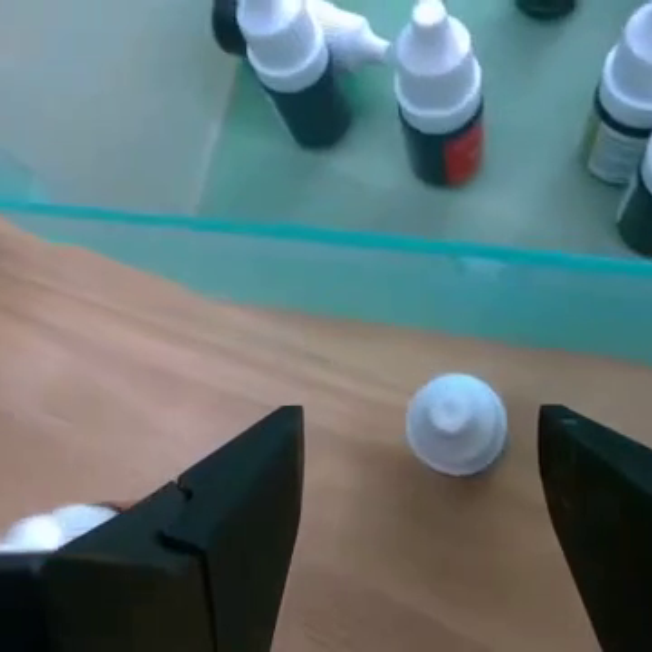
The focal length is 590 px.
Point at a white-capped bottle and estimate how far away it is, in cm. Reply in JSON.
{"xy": [437, 64], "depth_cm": 10.9}
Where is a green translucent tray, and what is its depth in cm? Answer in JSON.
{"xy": [111, 136], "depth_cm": 13.4}
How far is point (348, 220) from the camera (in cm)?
15.2
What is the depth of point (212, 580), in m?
0.061
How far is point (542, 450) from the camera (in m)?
0.102
